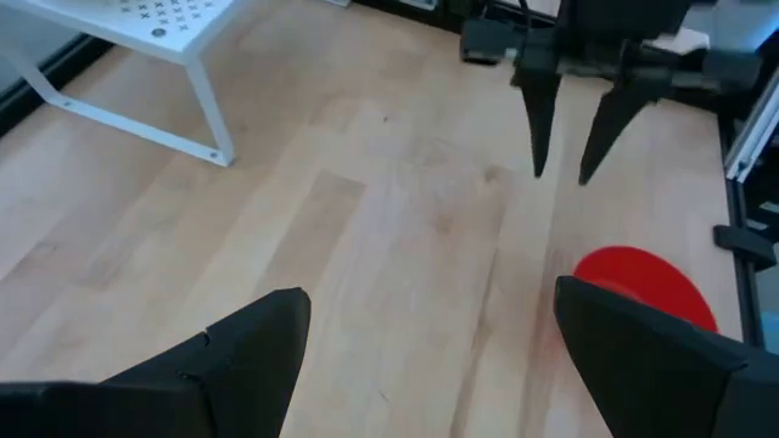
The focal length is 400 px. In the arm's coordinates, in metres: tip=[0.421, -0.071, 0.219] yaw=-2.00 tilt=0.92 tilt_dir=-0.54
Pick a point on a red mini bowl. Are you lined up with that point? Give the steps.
Red mini bowl: pixel (626, 269)
Where the gripper would land if lowered vertically: (364, 404)
Error right in the image ≈ 0.223 m
Error up in the image ≈ 0.107 m
Image right, in the arm's axes = (cos(yaw), sin(yaw)) = (cos(-2.00), sin(-2.00)) = (-0.416, -0.909)
Image up, in the arm's axes = (-sin(yaw), cos(yaw)) = (0.909, -0.416)
Move = error right * image right + error up * image up = 0.223 * (-0.416, -0.909) + 0.107 * (0.909, -0.416) = (0.004, -0.247) m
New position = tip + move = (0.421, -0.071) + (0.004, -0.247) = (0.425, -0.318) m
Distance to move = sqrt(0.004^2 + (-0.247)^2) = 0.247 m
Lined up (within 0.02 m)? 0.247 >= 0.02, so no
